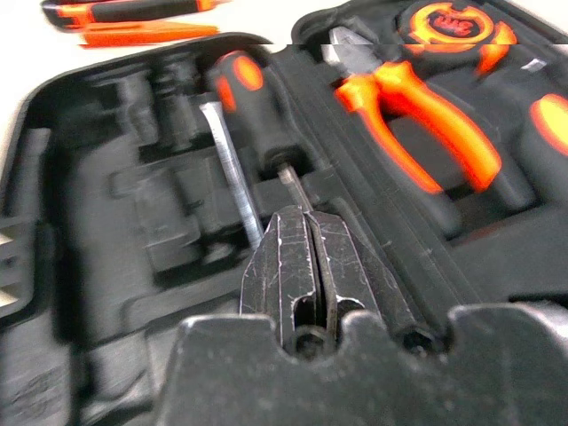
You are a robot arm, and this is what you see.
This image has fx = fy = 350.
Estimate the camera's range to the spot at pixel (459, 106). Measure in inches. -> Approx. 6.5 inches
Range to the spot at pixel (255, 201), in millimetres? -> Approx. 146 millimetres
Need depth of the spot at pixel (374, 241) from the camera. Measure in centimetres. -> Approx. 12.6 centimetres
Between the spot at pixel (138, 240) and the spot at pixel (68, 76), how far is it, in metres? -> Approx. 0.101 metres
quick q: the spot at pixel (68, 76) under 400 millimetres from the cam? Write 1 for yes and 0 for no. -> 1
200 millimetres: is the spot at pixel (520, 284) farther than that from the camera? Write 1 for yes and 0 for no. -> 0
